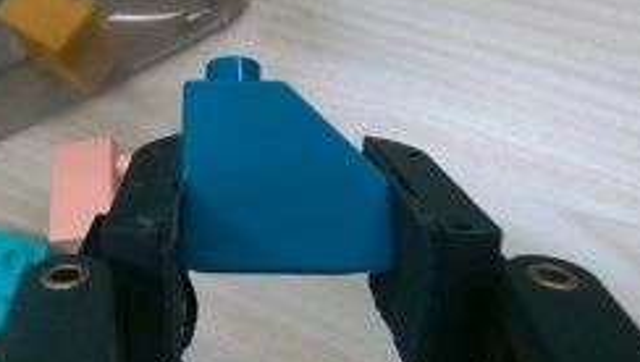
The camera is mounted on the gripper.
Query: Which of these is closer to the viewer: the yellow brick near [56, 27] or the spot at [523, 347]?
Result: That's the spot at [523, 347].
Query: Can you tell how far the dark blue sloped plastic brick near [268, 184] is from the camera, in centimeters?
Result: It's about 9.1 cm away.
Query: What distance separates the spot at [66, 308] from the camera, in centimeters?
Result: Close to 6.1 cm.
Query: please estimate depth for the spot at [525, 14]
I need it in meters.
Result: 0.222 m from the camera.
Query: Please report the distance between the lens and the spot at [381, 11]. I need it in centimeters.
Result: Somewhere near 22.2 cm.
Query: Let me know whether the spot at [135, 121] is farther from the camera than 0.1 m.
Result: yes
